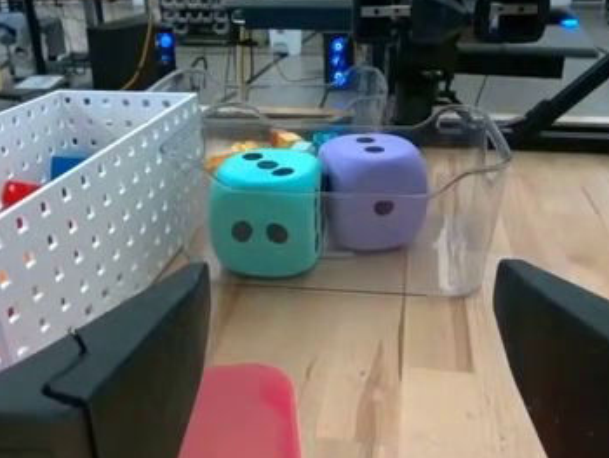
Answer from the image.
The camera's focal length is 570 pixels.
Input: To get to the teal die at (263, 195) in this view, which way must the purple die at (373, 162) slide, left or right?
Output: left
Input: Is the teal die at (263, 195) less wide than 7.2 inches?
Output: yes
